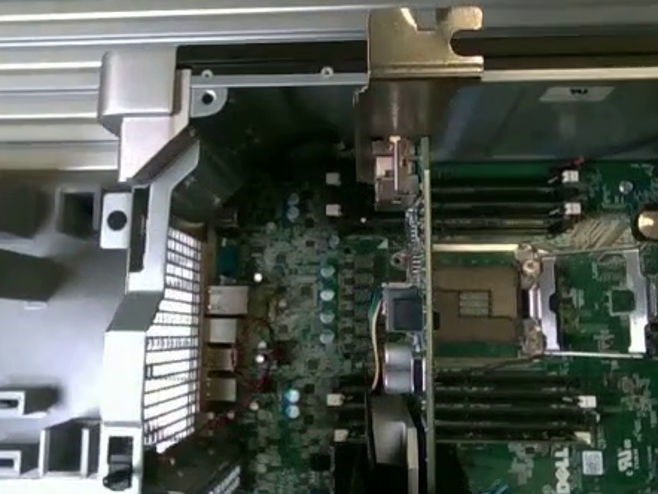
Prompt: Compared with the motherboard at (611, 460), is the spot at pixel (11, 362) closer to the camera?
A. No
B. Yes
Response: A.

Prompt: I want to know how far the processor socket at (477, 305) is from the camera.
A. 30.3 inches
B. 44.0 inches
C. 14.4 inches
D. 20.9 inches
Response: C.

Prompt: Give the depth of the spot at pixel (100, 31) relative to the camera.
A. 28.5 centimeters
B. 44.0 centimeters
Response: B.

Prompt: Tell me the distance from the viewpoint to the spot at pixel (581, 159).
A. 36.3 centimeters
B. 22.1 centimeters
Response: A.

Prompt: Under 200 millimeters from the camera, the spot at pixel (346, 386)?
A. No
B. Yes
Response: A.

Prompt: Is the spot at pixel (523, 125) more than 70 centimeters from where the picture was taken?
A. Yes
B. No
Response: B.

